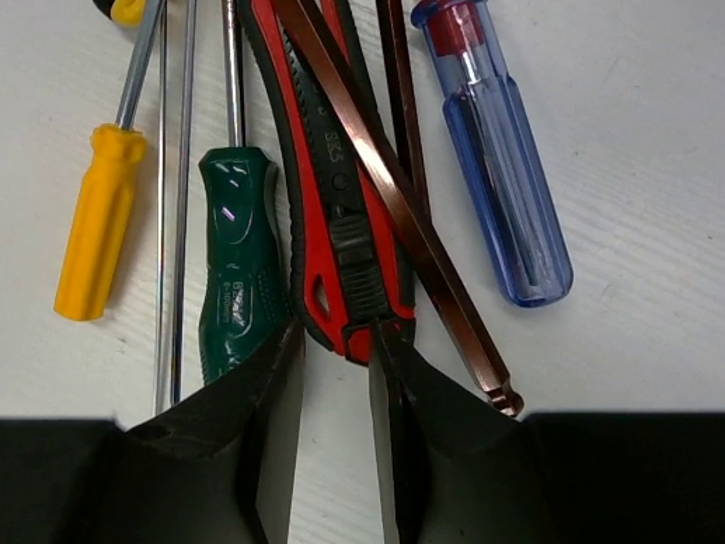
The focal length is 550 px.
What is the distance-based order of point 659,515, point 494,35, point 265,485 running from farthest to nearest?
point 494,35 > point 265,485 > point 659,515

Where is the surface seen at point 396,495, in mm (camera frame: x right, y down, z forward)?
(5, 36, 91)

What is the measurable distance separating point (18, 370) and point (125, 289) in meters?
0.055

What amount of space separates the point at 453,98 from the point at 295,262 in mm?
69

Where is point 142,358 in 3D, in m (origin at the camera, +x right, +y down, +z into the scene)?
(-0.080, 0.031, 0.198)

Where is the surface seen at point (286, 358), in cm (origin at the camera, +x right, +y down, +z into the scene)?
(-1.6, 1.8, 11.8)

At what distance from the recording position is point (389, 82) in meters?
0.174

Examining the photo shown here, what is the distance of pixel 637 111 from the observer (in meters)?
0.176

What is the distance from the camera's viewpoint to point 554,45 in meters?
0.174

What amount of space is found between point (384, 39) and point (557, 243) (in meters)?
0.082

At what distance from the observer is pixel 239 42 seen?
6.76 inches

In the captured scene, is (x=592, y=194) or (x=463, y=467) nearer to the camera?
(x=463, y=467)

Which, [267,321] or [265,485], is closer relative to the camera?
[265,485]

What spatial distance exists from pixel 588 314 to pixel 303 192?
0.338 ft

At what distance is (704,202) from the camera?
7.09 inches

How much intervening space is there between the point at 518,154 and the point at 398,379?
90 mm

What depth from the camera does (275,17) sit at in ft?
0.524

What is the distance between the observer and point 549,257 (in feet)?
0.541

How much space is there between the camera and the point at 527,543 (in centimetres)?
3.8

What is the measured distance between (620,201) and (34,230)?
201mm

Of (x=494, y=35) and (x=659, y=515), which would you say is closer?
(x=659, y=515)

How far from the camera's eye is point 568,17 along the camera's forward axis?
0.564ft

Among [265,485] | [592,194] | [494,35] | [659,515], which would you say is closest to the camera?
[659,515]
